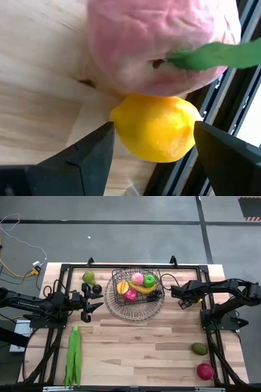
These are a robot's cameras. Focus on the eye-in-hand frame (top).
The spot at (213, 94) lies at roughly 14.9cm from the camera.
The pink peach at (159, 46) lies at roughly 7.1cm from the camera.
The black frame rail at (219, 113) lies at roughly 17.1cm from the camera.
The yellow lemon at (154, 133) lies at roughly 10.0cm from the camera.
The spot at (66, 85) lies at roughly 11.2cm from the camera.
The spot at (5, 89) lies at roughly 9.9cm from the camera.
